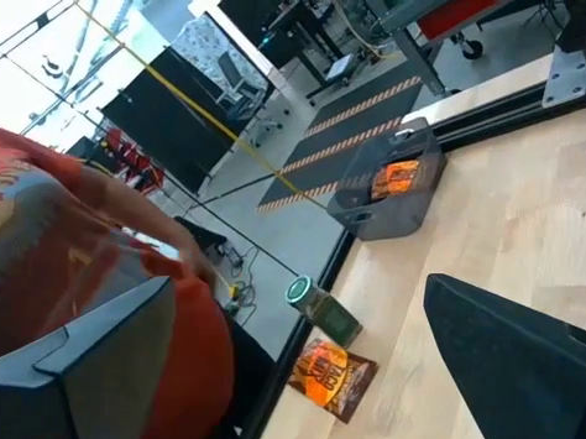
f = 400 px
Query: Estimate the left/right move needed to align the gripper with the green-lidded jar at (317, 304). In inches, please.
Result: Roughly 2.3 inches right.
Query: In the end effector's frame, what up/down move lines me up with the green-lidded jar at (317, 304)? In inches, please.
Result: You'd move 8.4 inches down.
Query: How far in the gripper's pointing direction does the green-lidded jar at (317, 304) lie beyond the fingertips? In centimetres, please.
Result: Around 35.2 centimetres forward.
